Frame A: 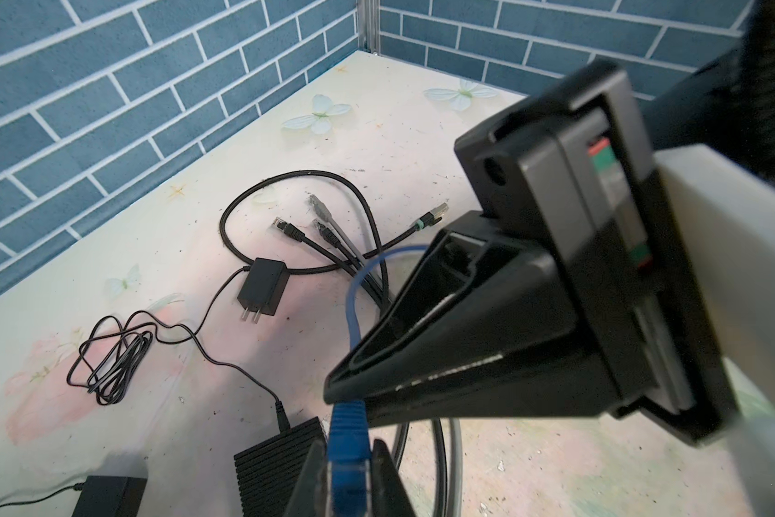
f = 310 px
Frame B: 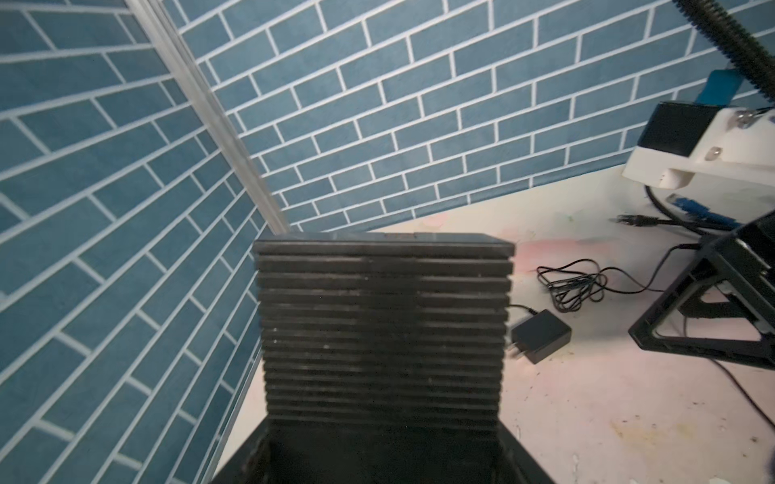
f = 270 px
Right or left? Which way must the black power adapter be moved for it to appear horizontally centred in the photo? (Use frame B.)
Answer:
left
